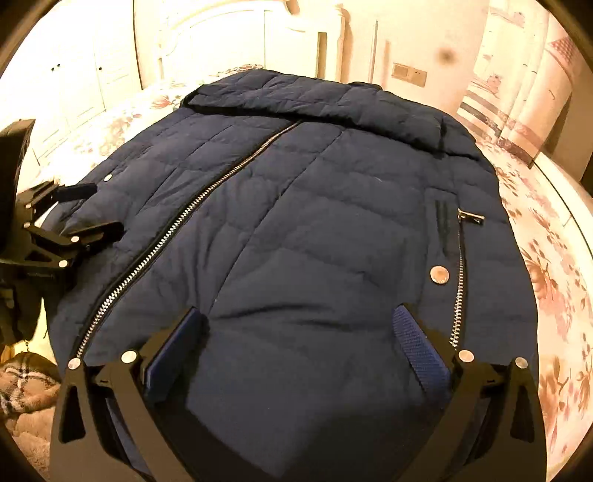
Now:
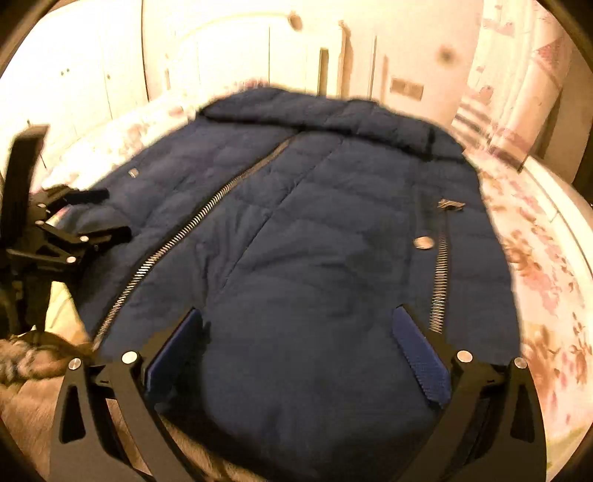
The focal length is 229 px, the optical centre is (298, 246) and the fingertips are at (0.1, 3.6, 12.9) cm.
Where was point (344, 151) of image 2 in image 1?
[344, 145]
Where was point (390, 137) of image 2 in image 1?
[396, 130]
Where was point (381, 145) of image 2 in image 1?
[386, 138]
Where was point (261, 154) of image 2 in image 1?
[248, 151]
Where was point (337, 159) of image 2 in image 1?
[336, 155]
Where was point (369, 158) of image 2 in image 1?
[373, 154]
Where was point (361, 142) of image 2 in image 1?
[364, 133]
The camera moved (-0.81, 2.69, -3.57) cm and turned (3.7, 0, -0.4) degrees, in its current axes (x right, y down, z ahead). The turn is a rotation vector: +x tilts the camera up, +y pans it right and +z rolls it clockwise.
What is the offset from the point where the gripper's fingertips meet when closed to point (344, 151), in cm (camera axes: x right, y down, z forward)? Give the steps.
Same point in image 1: (344, 145)
Lens distortion: small
Without the rotation = (344, 145) rotated by (-3.7, 0, 0.4) degrees = (343, 163)
Parallax in y = 163 - 151 = 12 px
Pixels from centre = 163 - 246 = -83 px
Depth = (focal length * move down - pixels from centre * move ahead) / parallax = (229 * 2.69 - (-83) * (-3.57)) / 12 = (616.01 - 296.31) / 12 = 319.7 / 12 = 26.6 cm
Right of the camera: about 5.8 cm
Down from the camera: about -11.9 cm
Offset = (right, down, depth) - fingertips = (5.8, -11.9, 26.6) - (0.1, 3.6, 12.9) = (5.7, -15.5, 13.7) cm
Between the fingers? no
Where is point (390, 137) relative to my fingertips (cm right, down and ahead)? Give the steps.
Same point in image 1: (396, 130)
Lens distortion: too large to triangulate
Estimated depth: about 27.2 cm
Right of the camera: about 12.7 cm
Down from the camera: about -14.9 cm
Offset = (right, down, depth) - fingertips = (12.7, -14.9, 27.2) - (0.1, 3.6, 12.9) = (12.6, -18.5, 14.3) cm
Between the fingers? no
